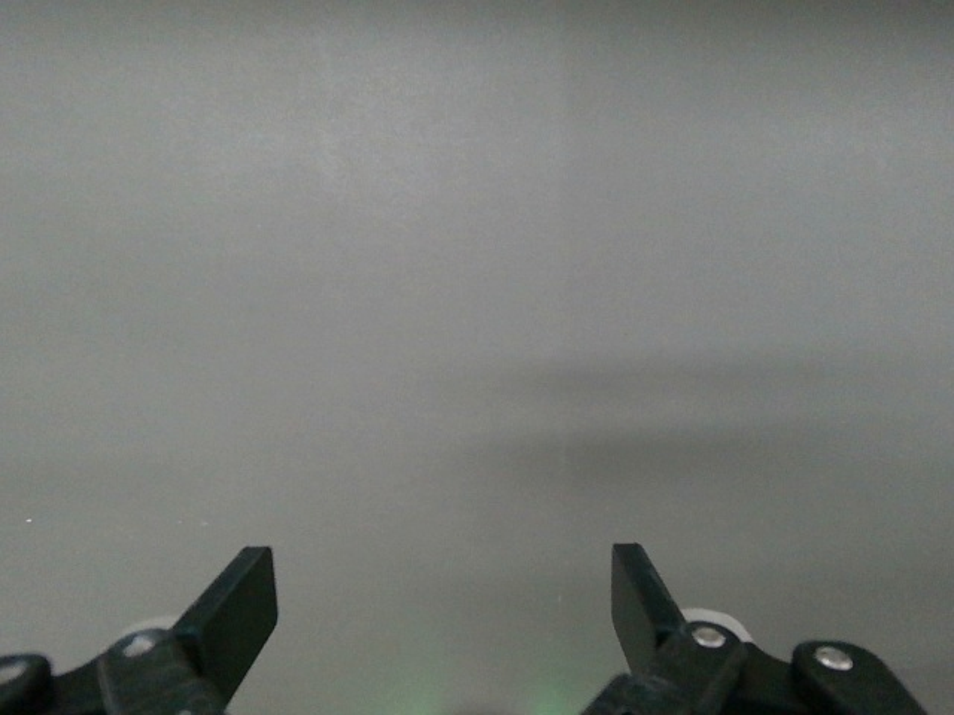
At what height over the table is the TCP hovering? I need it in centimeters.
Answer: I'd estimate 40.4 cm.
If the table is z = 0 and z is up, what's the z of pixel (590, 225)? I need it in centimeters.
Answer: Its height is 0.0 cm.
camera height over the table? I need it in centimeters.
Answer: It's 55.0 cm up.
